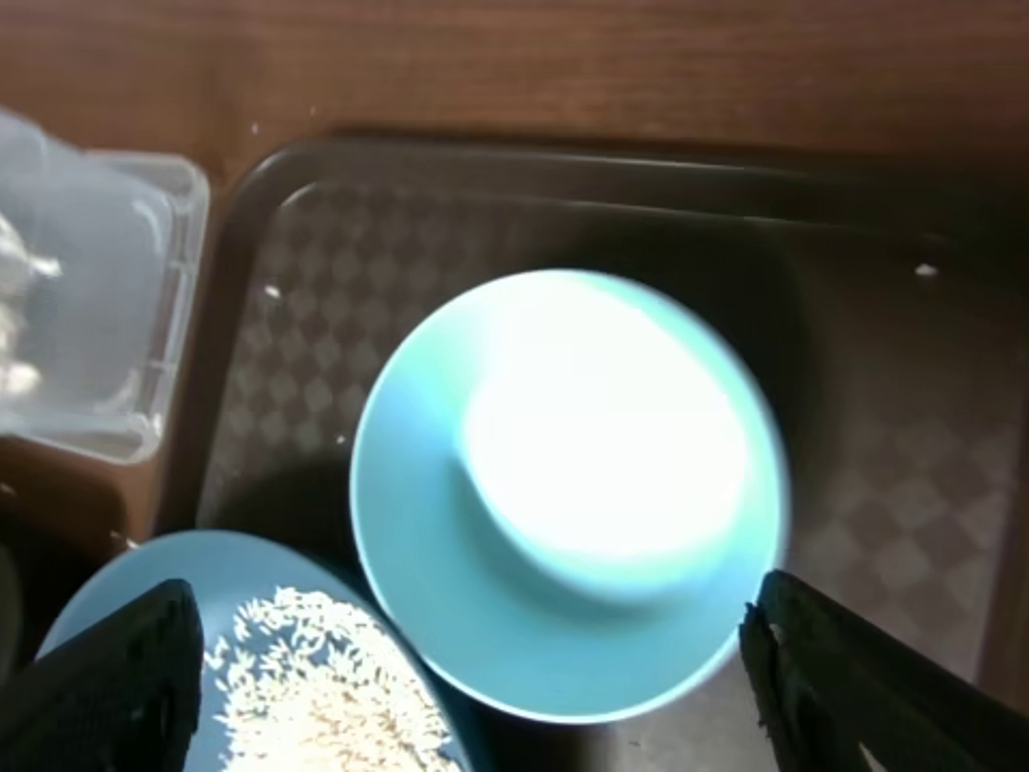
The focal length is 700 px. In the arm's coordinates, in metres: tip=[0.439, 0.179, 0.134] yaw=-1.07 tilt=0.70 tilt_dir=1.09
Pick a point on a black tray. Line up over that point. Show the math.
Black tray: at (910, 301)
Where the gripper would land: (648, 550)
Gap right in the picture ~ 0.076 m
Gap up in the picture ~ 0.072 m
Picture right, in the arm's axes = (cos(yaw), sin(yaw)) = (cos(-1.07), sin(-1.07)) = (0.480, -0.877)
Picture up, in the arm's axes = (-sin(yaw), cos(yaw)) = (0.877, 0.480)
Move = gap right * picture right + gap up * picture up = 0.076 * (0.480, -0.877) + 0.072 * (0.877, 0.480) = (0.100, -0.032) m
Goal = tip + move = (0.439, 0.179) + (0.100, -0.032) = (0.539, 0.147) m
Length of the move = sqrt(0.100**2 + (-0.032)**2) = 0.105 m
Lined up already (within 0.02 m)? 0.105 >= 0.02, so no
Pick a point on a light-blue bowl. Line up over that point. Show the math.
Light-blue bowl: at (567, 657)
Where the gripper would land: (648, 550)
Gap right in the picture ~ -0.020 m
Gap up in the picture ~ -0.031 m
Picture right, in the arm's axes = (cos(yaw), sin(yaw)) = (cos(-1.07), sin(-1.07)) = (0.480, -0.877)
Picture up, in the arm's axes = (-sin(yaw), cos(yaw)) = (0.877, 0.480)
Move = gap right * picture right + gap up * picture up = -0.020 * (0.480, -0.877) + (-0.031) * (0.877, 0.480) = (-0.037, 0.003) m
Goal = tip + move = (0.439, 0.179) + (-0.037, 0.003) = (0.402, 0.182) m
Length of the move = sqrt((-0.037)**2 + 0.003**2) = 0.037 m
Lined up already (within 0.02 m)? 0.037 >= 0.02, so no
